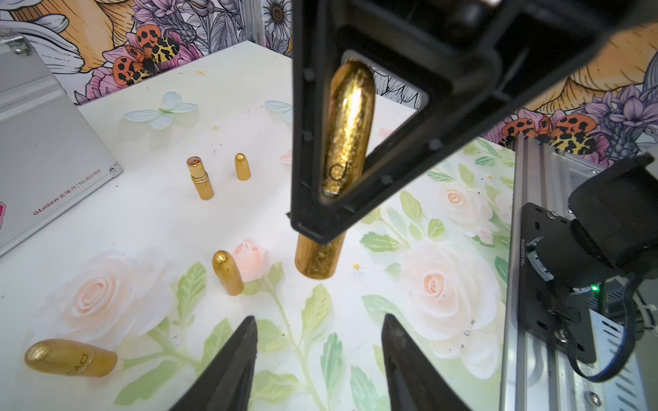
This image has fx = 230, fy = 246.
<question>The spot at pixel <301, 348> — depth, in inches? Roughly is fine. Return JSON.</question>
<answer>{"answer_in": 9}</answer>
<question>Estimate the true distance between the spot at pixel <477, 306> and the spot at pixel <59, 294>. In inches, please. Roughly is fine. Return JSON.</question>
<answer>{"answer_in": 18}</answer>
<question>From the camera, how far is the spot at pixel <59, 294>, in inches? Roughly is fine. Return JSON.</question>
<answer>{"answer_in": 9}</answer>
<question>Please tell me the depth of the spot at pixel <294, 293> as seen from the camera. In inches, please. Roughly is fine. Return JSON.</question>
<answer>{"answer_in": 10}</answer>
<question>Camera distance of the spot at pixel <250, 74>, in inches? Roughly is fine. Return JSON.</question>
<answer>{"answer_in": 21}</answer>
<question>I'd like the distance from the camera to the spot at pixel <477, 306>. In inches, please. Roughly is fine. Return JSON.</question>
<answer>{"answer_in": 11}</answer>
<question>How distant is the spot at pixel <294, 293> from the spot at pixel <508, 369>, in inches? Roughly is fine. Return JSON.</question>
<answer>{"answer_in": 9}</answer>
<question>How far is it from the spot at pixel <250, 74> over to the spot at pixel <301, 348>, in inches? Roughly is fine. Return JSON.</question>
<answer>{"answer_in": 21}</answer>
